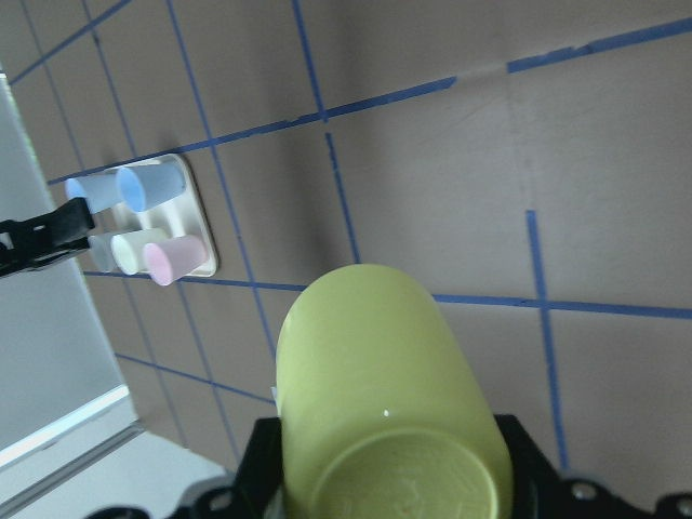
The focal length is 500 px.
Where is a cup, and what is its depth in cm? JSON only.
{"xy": [174, 258], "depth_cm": 83.5}
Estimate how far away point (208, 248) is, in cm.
88.1
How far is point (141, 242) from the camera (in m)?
0.93
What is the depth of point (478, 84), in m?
0.49
